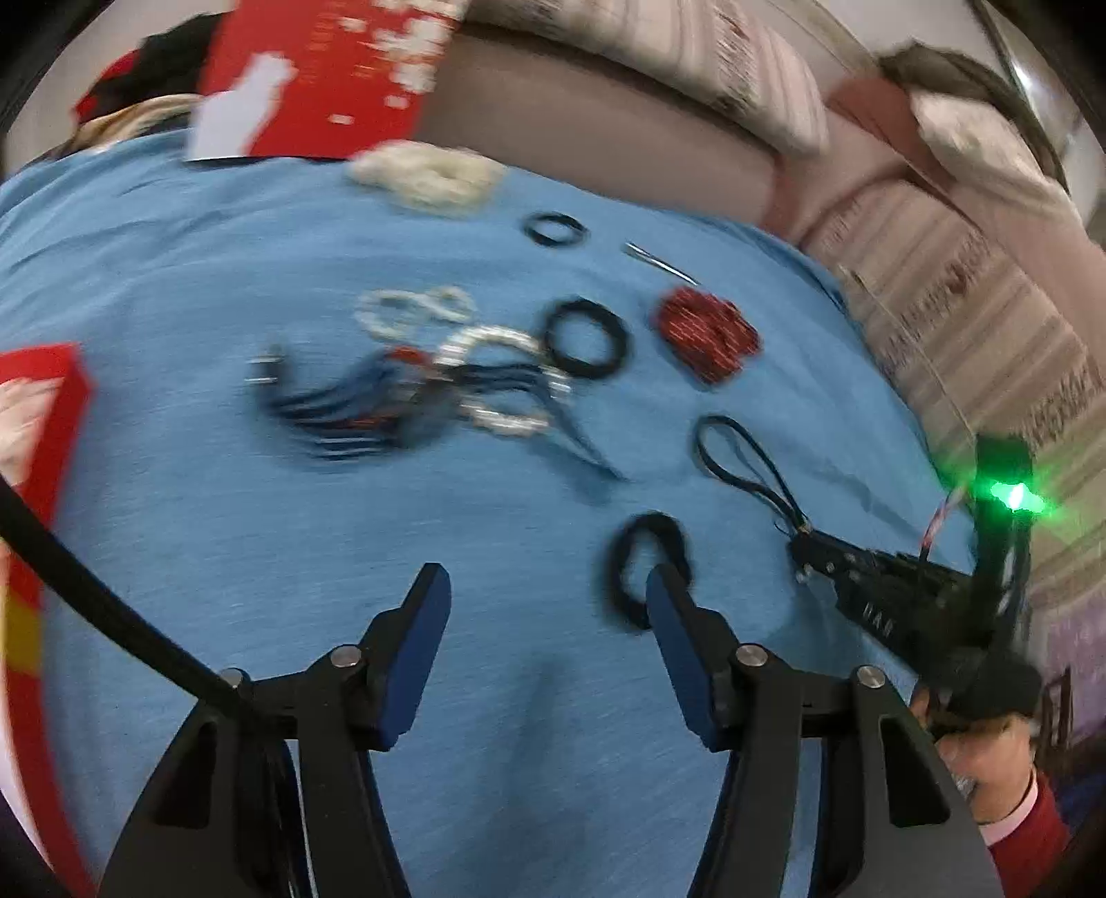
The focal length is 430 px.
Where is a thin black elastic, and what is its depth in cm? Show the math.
Location: (581, 307)
Edge pixels: (544, 323), (627, 356)
Size in the image = sqrt((627 - 544)^2 + (356 - 323)^2) = 89 px
Real size: about 5.0 cm
Depth = focal length * real size / size in the image = 430 * 5.0 / 89 = 24.2 cm
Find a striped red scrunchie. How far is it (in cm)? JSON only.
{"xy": [704, 329], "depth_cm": 26.6}
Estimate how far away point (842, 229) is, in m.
0.525
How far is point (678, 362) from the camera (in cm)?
27.5
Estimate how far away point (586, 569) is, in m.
0.167
